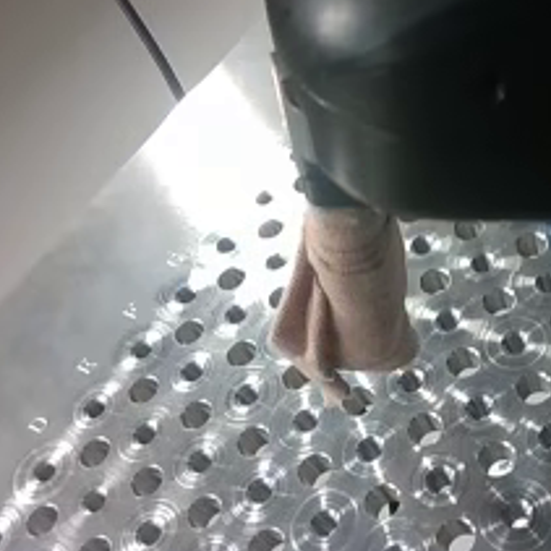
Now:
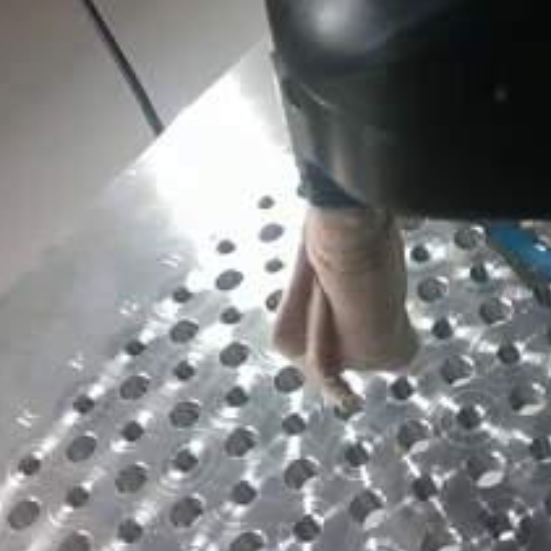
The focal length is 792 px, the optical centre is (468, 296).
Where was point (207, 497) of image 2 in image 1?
[223, 496]
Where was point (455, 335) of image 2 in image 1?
[459, 327]
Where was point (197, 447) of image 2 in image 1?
[209, 448]
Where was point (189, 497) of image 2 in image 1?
[204, 497]
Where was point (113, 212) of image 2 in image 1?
[111, 214]
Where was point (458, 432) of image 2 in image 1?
[467, 422]
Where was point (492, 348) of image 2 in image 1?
[497, 338]
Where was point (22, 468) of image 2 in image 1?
[37, 474]
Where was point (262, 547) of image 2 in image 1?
[280, 543]
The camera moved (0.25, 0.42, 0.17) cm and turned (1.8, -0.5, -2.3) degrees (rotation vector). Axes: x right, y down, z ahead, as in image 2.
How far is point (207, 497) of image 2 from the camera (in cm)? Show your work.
In image 1: (223, 496)
Lens distortion: small
With the camera's turn undone = (223, 496) rotated by (-1.8, 0.5, 2.3) degrees = (220, 512)
Shift in y = 512 - 497 = 15 px
Pixels from centre = 512 - 296 = 216 px
Depth = (focal length * move down - pixels from centre * move ahead) / shift = (792 * 0.42 - 216 * 0.17) / 15 = (332.64 - 36.72) / 15 = 295.92 / 15 = 19.7 cm
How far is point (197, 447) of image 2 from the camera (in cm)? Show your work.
In image 1: (209, 448)
Lens distortion: small
With the camera's turn undone = (209, 448) rotated by (-1.8, 0.5, 2.3) degrees = (209, 463)
Shift in y = 463 - 447 = 16 px
Pixels from centre = 463 - 296 = 167 px
Depth = (focal length * move down - pixels from centre * move ahead) / shift = (792 * 0.42 - 167 * 0.17) / 16 = (332.64 - 28.39) / 16 = 304.25 / 16 = 19.0 cm
